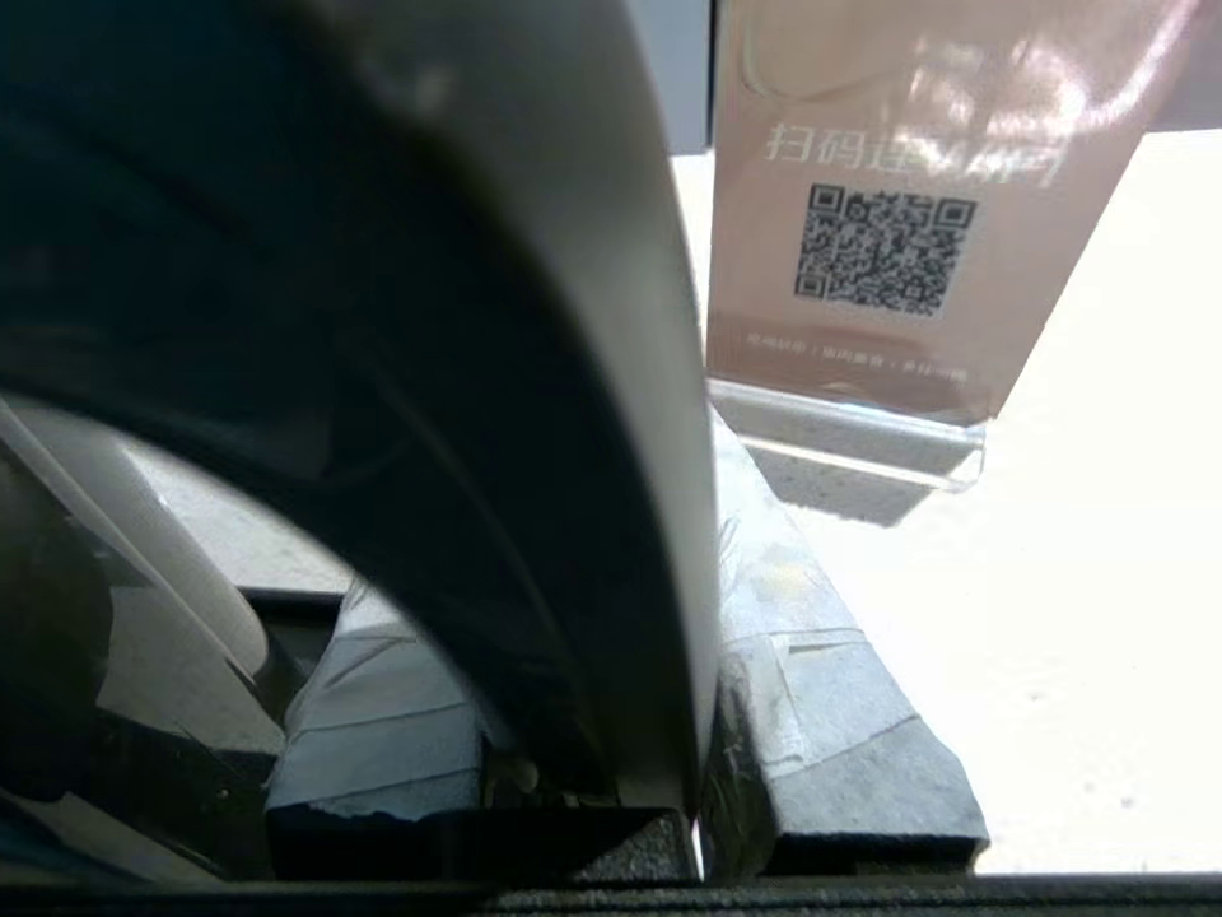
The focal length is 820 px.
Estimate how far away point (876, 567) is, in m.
0.267
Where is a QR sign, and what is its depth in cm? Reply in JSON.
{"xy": [885, 237], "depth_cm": 23.5}
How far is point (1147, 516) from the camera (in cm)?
25.9
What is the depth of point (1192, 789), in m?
0.214
